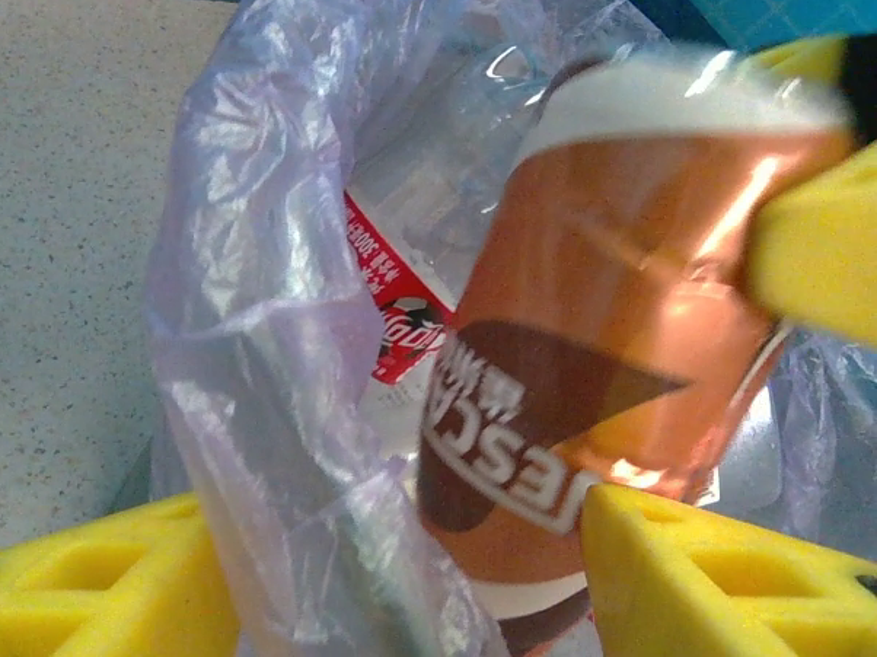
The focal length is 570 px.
For a viewer looking at a mirror reflection of this photo, which item sits on the right-hand side, the red-labelled bottle near x=399, y=329 or the brown-labelled bottle near x=600, y=366?
the red-labelled bottle

If you flipped this picture across its horizontal axis, on which side of the red-labelled bottle near x=399, y=329 would the brown-labelled bottle near x=600, y=366 be: right or left?
right

